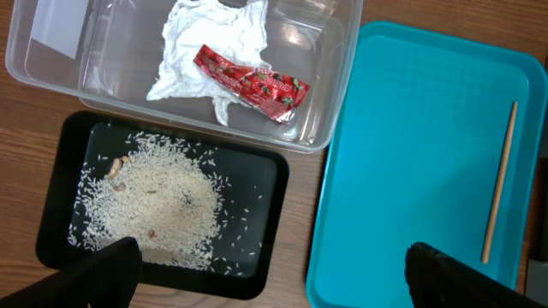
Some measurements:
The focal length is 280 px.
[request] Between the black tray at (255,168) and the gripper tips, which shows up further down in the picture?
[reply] The gripper tips are further down in the picture.
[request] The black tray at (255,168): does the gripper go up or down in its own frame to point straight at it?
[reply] The gripper should go down.
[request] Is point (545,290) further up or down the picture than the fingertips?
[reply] In the picture, point (545,290) appears further down.
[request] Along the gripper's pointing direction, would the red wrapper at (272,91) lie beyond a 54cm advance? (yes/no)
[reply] No
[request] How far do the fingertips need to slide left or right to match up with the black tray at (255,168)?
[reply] About 1.0in to the left, I think.
